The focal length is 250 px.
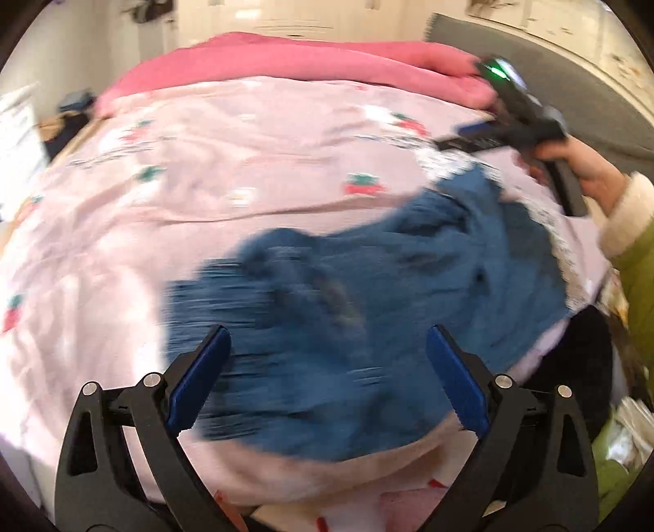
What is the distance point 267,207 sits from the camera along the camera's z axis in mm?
261

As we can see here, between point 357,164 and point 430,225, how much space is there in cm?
16.2

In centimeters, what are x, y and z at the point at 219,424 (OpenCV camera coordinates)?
(-5.9, 9.1, 10.8)

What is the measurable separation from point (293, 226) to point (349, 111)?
0.357 m

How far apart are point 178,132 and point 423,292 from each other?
46.8cm

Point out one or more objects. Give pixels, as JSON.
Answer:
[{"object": "pants", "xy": [367, 311]}]

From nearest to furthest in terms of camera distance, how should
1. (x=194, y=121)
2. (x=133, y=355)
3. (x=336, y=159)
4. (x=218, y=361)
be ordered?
1. (x=218, y=361)
2. (x=133, y=355)
3. (x=336, y=159)
4. (x=194, y=121)

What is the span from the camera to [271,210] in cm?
25.8

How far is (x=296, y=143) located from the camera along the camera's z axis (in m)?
0.354

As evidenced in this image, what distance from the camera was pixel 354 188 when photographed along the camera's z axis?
30.0cm

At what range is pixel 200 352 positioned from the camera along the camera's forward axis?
0.279 feet

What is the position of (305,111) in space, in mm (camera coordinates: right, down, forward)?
(-43, -301, 443)

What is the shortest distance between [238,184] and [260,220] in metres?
0.078

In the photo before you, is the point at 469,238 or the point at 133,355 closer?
the point at 133,355

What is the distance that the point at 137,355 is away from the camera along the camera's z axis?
14.7cm

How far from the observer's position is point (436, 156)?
1.253ft

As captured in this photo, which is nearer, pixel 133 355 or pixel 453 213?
pixel 133 355

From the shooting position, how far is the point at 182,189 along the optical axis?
269mm
